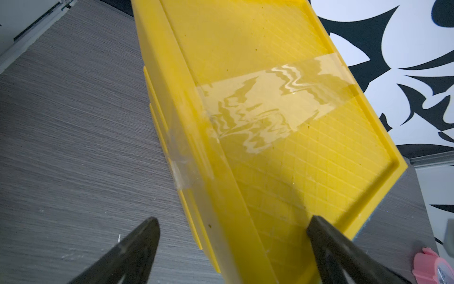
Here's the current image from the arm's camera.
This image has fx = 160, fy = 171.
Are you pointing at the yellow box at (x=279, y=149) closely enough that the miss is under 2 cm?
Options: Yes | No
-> No
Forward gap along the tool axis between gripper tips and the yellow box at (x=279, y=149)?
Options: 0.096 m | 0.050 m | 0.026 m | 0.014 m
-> 0.026 m
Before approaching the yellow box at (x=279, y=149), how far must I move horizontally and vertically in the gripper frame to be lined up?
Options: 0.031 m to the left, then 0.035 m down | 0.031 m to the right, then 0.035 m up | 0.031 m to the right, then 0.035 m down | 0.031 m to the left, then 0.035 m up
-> 0.031 m to the right, then 0.035 m up
